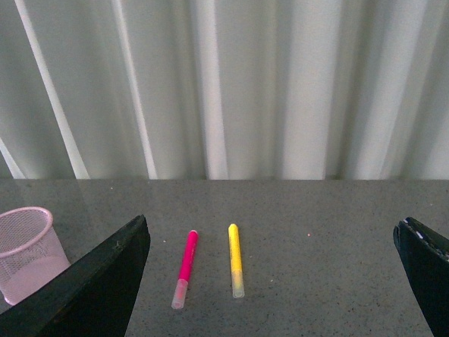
(1) For the longest reach from an image edge to the cup, should the arm enter from the left or right edge?
Solution: right
(2) Someone directly behind the camera, looking where it looks, wants to face the cup. Should they turn left or right?
Solution: left
